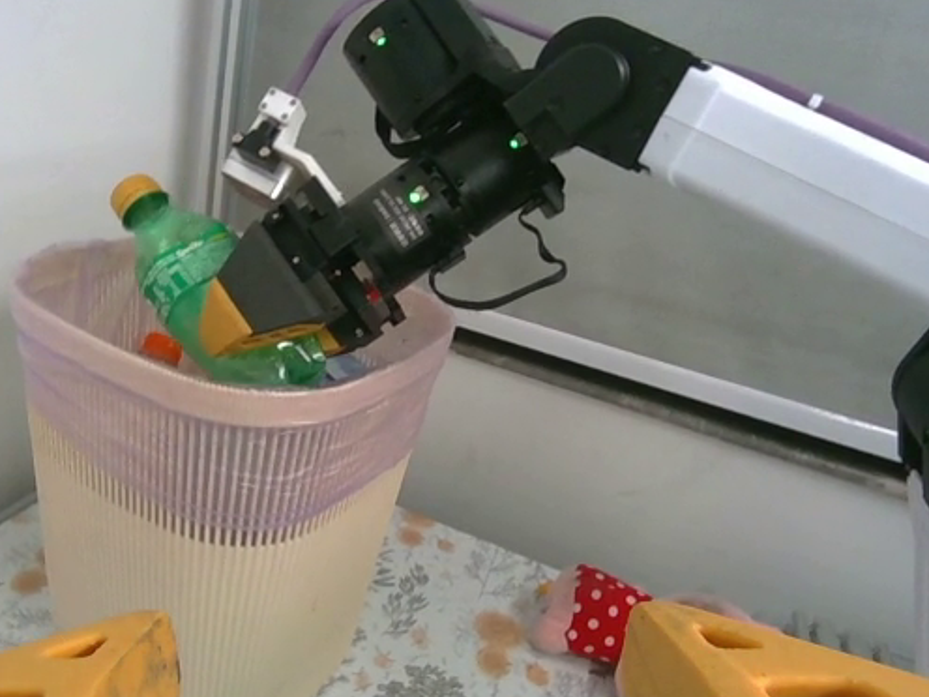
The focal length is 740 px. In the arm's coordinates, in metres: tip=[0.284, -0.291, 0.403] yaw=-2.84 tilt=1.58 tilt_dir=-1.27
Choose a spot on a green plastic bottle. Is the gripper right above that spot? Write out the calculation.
Green plastic bottle: pixel (184, 268)
Going straight down, the gripper lands: below the picture
Error right in the picture ≈ -0.105 m
Error up in the picture ≈ 0.308 m
Picture right, in the arm's axes = (cos(yaw), sin(yaw)) = (cos(-2.84), sin(-2.84)) = (-0.955, -0.297)
Picture up, in the arm's axes = (-sin(yaw), cos(yaw)) = (0.297, -0.955)
Move = error right × picture right + error up × picture up = -0.105 × (-0.955, -0.297) + 0.308 × (0.297, -0.955) = (0.192, -0.263) m
New position = tip + move = (0.284, -0.291) + (0.192, -0.263) = (0.476, -0.554) m
Distance to move = √(0.192² + (-0.263)²) = 0.326 m
Lined up (within 0.02 m)? 0.326 ≥ 0.02, so no
